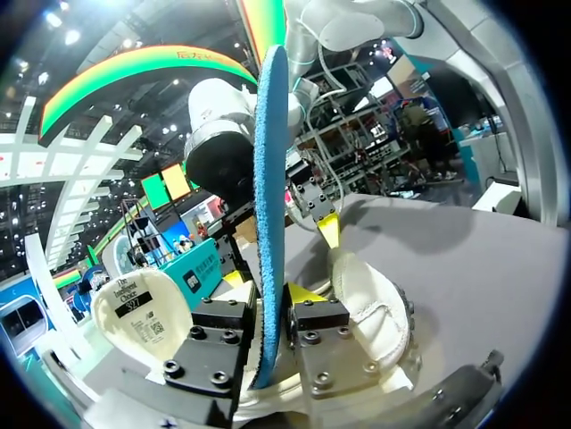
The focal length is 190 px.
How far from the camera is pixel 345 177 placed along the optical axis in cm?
226.2

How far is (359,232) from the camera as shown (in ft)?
1.34

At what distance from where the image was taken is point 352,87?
200.2 centimetres

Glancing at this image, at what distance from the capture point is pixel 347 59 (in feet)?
14.94

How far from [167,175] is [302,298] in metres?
7.39

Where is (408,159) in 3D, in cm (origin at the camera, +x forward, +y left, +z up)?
(214.6, -183.4, 77.0)

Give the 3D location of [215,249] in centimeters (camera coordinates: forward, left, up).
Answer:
(66.3, 23.4, -13.2)

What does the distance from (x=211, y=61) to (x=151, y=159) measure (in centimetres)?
435.6

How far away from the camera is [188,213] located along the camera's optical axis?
6452 mm

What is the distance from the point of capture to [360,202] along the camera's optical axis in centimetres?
64.6

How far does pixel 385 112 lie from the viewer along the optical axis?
1.94m

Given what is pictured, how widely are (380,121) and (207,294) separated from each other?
2.67 m

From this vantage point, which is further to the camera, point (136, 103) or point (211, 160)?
point (136, 103)

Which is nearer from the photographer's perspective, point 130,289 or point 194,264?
point 130,289

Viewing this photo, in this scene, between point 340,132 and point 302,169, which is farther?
point 340,132

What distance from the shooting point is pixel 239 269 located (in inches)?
7.12

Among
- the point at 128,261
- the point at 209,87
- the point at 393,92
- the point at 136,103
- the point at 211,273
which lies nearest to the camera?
the point at 209,87

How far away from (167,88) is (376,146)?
5.21 metres

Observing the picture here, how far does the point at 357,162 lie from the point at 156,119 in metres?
5.78

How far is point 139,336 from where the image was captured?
3.74 inches

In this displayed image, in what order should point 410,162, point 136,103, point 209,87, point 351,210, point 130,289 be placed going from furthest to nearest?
point 136,103
point 410,162
point 351,210
point 209,87
point 130,289

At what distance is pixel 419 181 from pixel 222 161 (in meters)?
2.95

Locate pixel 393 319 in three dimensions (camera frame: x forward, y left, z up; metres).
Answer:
(0.079, -0.064, -0.059)
